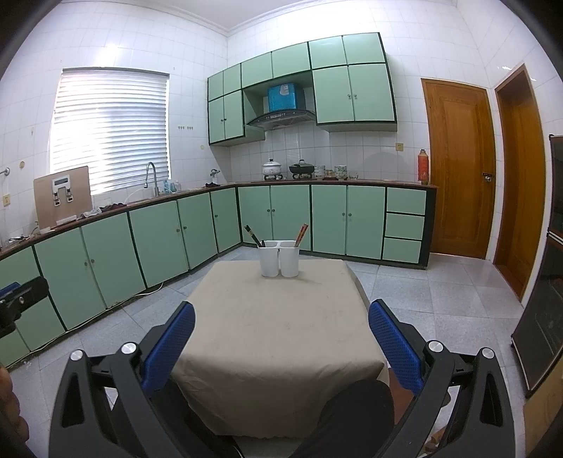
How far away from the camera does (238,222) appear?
8.679 ft

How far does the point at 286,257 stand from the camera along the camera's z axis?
791 millimetres

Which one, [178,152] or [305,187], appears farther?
[178,152]

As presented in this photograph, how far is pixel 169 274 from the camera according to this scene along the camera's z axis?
179.7 cm

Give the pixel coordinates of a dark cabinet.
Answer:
(542, 317)

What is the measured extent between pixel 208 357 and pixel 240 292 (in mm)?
309

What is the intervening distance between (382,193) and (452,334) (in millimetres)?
1295

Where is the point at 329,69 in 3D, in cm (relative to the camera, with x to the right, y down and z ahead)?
(48.1, -171.3, 164.5)

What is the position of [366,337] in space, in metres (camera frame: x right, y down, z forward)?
(0.211, 0.244, 0.471)

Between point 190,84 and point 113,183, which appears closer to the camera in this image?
point 113,183

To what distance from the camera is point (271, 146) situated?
8.962 feet

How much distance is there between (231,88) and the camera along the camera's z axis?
2.238m

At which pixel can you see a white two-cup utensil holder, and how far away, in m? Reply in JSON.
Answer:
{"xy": [279, 258], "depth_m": 0.805}

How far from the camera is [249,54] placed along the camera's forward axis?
239.8 centimetres

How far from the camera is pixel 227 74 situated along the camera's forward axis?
7.202 ft

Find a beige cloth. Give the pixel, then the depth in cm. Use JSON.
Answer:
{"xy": [274, 335], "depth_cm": 51.2}

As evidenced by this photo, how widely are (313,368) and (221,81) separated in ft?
10.441

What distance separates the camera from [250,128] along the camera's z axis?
2.432 metres

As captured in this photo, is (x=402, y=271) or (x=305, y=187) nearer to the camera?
(x=402, y=271)

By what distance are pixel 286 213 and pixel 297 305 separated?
68.20 inches
